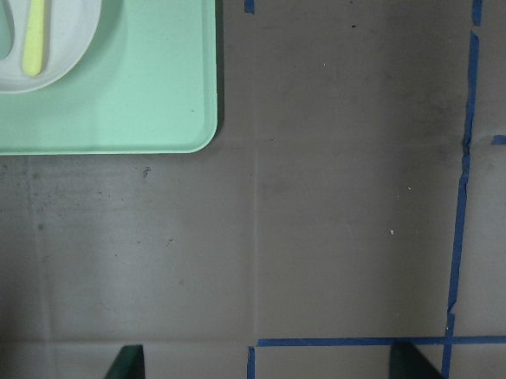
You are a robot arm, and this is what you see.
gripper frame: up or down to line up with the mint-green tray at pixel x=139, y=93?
up
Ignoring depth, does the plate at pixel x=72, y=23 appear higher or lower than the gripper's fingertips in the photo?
higher
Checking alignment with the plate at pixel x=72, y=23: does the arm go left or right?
left
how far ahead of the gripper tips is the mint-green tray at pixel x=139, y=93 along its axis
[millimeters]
285
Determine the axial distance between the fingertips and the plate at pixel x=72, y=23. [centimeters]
27.9
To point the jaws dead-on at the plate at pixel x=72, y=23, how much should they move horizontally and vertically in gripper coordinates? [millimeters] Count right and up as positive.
[-183, 226]
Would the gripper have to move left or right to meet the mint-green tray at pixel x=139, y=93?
left
